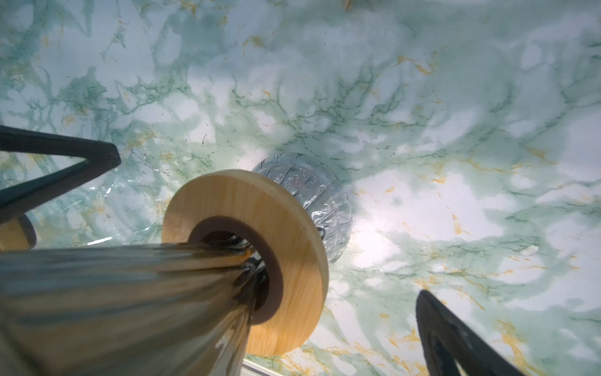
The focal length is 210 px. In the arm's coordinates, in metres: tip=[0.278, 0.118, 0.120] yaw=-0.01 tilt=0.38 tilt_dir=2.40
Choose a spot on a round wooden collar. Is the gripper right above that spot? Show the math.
Round wooden collar: at (299, 234)
Going straight down, the gripper lands at: (318, 295)
Offset right in the image ≈ -0.008 m
Offset up in the image ≈ 0.028 m
Image right, in the arm's axes = (cos(yaw), sin(yaw)) = (cos(-0.01), sin(-0.01)) = (1.000, -0.010)
Image up, in the arm's axes = (-sin(yaw), cos(yaw)) = (0.010, 1.000)
Move = offset right · image right + offset up · image up = -0.008 · (1.000, -0.010) + 0.028 · (0.010, 1.000) = (-0.008, 0.028) m
Target = tip + move = (0.278, 0.118) + (-0.008, 0.028) = (0.270, 0.146) m
Distance to move = √((-0.008)² + 0.028²) = 0.029 m
Lined up (within 0.02 m)? 0.029 ≥ 0.02, so no
